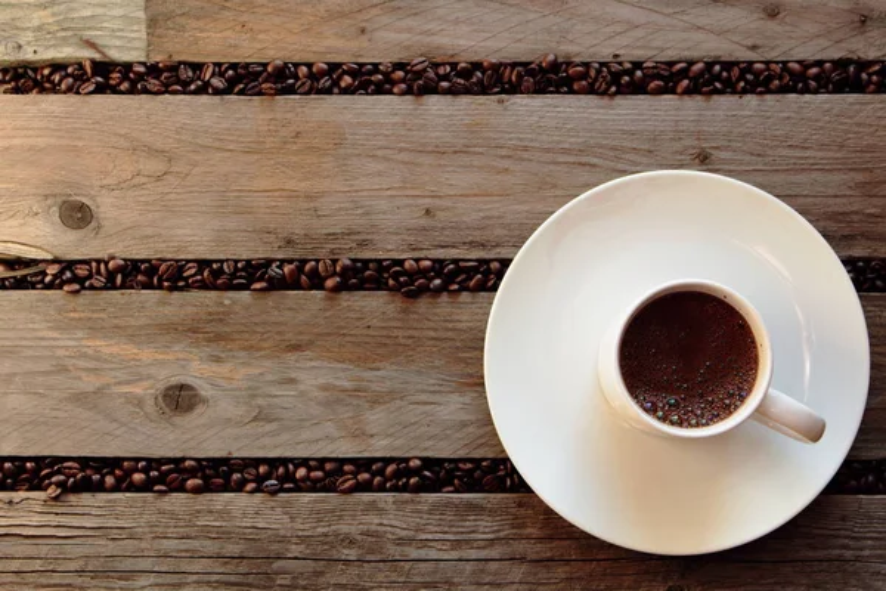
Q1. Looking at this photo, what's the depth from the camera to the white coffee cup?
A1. 54.1 cm from the camera.

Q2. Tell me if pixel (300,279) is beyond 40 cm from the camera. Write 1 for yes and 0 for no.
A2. 1

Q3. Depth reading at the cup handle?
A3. 53.6 cm or so.

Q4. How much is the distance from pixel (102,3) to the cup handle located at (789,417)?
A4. Close to 35.9 cm.

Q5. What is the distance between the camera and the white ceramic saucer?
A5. Looks like 57.5 cm.

